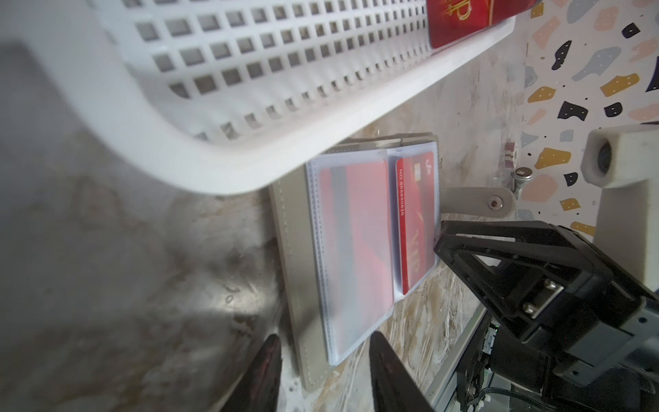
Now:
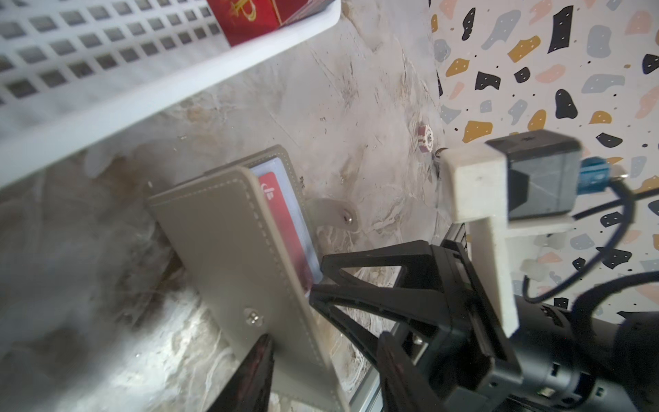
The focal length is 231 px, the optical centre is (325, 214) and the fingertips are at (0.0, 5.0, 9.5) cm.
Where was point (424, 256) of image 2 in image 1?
[547, 229]
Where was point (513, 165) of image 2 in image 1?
out of view
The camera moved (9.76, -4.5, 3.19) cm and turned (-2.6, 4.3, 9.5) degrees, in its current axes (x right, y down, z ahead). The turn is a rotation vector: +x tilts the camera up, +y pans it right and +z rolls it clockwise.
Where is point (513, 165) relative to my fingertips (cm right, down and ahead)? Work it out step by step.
In image 1: out of view, so can't triangulate
Estimated depth: about 9.1 cm
Right of the camera: about 7.5 cm
Down from the camera: about -1.8 cm
From the fingertips = (right, down, depth) - fingertips = (7.5, -1.8, 9.1) - (0.0, 5.0, 9.5) = (7.5, -6.8, -0.4) cm
Is that point where the fingertips would close? no
